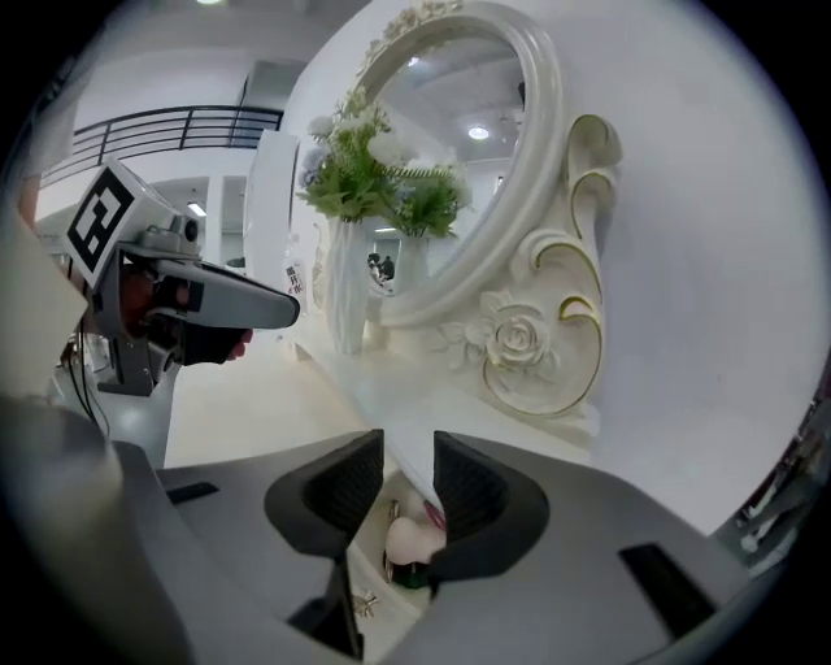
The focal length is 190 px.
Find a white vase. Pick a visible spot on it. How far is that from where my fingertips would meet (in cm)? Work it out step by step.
Where the fingertips would meet: pixel (399, 427), depth ≈ 10.7 cm
White vase: pixel (347, 273), depth ≈ 27.5 cm
Forward = object depth - fingertip depth = 27.5 - 10.7 = 16.8 cm
Right of the fingertips ≈ -8.8 cm
Down from the fingertips ≈ -14.6 cm
Total distance = √(forward² + right² + down²) = √(16.8² + (-8.8)² + (-14.6)²) = 23.9 cm
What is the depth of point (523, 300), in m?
0.178
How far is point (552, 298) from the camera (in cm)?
16.1
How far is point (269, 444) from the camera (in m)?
0.229
